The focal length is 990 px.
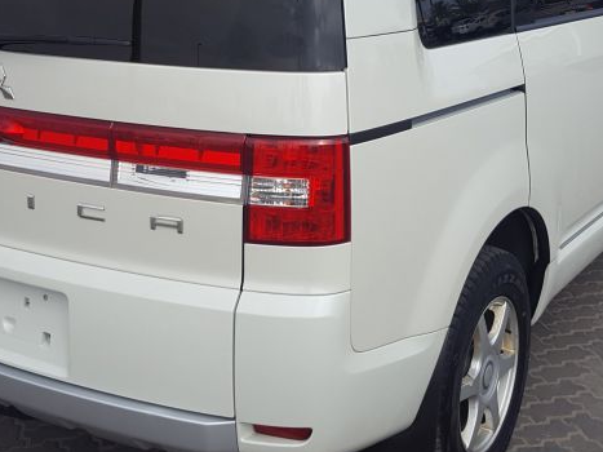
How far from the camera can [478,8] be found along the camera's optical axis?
2754 mm

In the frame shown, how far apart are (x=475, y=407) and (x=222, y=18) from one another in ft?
4.88

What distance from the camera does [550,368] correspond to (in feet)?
12.9

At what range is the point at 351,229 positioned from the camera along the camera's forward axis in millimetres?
2266

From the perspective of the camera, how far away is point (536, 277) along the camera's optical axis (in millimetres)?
3379

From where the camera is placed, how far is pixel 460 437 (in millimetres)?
2904

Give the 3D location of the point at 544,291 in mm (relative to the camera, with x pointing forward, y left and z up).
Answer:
(3412, -815, -217)

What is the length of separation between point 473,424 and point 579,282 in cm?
198

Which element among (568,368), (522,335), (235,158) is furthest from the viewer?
(568,368)

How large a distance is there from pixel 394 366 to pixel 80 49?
3.54ft

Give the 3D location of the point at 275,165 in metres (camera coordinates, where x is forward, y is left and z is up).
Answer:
(2.18, 0.06, 0.13)

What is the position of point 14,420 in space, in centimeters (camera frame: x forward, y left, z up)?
(354, 103, -70)

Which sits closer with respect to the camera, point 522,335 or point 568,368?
point 522,335

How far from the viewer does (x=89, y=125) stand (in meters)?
2.31

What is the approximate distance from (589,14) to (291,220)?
181cm

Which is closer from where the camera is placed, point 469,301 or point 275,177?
point 275,177

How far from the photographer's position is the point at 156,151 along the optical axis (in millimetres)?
2242

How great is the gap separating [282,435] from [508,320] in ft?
3.50

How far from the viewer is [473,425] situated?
303 cm

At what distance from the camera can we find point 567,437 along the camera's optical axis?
344cm

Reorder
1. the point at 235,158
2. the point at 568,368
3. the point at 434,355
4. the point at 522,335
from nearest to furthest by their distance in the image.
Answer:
1. the point at 235,158
2. the point at 434,355
3. the point at 522,335
4. the point at 568,368

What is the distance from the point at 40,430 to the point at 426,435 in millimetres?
1449

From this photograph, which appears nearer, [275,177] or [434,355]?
[275,177]
